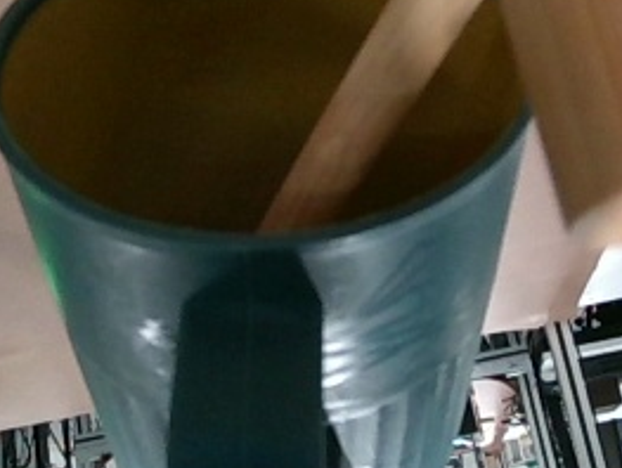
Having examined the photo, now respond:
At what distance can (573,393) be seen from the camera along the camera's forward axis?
1.656 m

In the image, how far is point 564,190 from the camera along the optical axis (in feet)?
0.270

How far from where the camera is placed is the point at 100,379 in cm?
13.5

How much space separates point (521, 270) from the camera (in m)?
1.295

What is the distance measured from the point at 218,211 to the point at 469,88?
5.3 centimetres

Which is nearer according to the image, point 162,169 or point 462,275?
point 462,275

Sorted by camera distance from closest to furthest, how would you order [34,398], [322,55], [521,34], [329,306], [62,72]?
[521,34] → [329,306] → [62,72] → [322,55] → [34,398]

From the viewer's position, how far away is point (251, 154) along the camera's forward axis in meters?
0.174

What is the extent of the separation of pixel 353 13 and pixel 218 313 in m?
0.072

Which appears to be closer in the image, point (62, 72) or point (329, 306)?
point (329, 306)

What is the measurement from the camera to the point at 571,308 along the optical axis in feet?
5.266

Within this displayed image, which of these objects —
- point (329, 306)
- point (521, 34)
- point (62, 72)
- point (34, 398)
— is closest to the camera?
point (521, 34)

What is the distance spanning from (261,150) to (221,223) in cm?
1.6

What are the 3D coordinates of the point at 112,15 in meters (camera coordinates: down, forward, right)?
(-0.035, 0.149, -0.032)

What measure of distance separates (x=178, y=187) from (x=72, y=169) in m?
0.025

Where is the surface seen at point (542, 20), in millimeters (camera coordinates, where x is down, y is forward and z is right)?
(-20, 85, 21)

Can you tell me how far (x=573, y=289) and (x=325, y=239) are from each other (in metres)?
1.427

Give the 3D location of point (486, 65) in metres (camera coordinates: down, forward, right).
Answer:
(-0.027, 0.148, 0.028)

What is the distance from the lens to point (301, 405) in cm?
10.1

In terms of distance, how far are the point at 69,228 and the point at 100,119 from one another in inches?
1.86

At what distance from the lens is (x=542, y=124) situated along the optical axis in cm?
8.6

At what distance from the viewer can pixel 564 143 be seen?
0.268 feet

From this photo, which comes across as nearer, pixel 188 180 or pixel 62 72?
pixel 62 72
